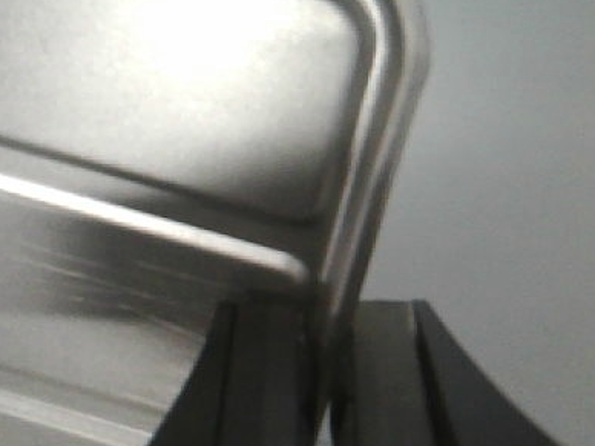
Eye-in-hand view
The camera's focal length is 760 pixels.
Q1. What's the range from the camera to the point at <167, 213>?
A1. 12.3 cm

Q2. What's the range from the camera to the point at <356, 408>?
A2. 9.3 cm

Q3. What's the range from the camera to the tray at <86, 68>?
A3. 11.9 cm

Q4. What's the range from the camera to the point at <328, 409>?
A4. 11.6 cm

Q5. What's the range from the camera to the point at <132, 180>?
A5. 12.3 cm

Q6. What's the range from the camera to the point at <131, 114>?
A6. 12.0 cm

